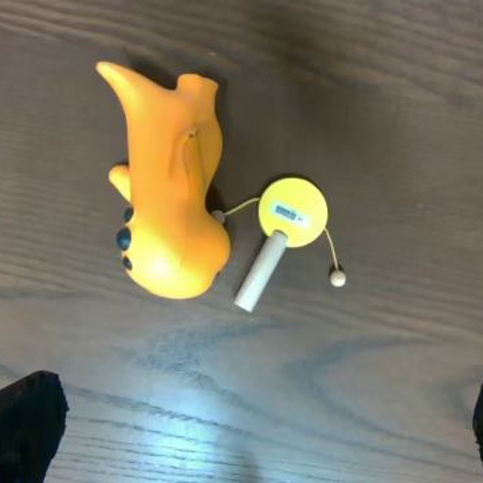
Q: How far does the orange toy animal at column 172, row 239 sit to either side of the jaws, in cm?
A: Left 5.2 centimetres
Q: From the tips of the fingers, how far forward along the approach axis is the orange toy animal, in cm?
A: 15.6 centimetres
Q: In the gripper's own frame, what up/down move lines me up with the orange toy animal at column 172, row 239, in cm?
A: Down 3.7 centimetres
